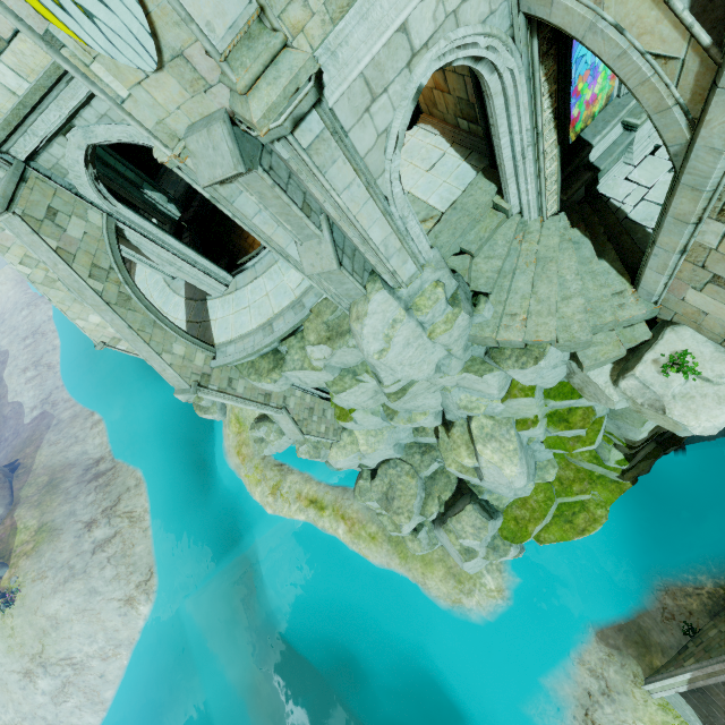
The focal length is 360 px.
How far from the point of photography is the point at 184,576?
104 feet

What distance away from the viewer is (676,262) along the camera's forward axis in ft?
24.2

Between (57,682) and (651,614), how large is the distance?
41.8 metres

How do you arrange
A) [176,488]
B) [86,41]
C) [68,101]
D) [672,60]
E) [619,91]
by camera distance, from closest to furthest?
[86,41]
[672,60]
[68,101]
[619,91]
[176,488]

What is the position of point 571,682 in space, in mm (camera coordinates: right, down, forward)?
(10063, 15408, 17453)

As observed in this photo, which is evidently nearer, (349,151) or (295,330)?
(349,151)

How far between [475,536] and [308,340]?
12.5m

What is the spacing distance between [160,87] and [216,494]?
3525cm

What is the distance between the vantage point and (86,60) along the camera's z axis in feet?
14.2

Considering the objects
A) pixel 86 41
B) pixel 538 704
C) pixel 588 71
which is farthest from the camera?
pixel 538 704

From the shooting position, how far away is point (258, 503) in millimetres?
28953

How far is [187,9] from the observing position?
3.57 metres

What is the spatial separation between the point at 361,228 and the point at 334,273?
1.37 meters

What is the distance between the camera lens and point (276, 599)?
2705cm

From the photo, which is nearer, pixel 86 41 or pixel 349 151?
pixel 86 41

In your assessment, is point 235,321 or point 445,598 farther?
point 445,598

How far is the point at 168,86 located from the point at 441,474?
60.3ft

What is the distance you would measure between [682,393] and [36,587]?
146ft

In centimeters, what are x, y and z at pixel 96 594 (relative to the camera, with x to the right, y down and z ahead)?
(-2221, 1937, 3031)

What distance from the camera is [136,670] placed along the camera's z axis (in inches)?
1192

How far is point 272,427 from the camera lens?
2756 cm

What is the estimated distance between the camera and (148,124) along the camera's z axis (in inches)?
198

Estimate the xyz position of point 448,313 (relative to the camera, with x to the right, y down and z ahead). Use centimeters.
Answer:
(208, -120, 883)
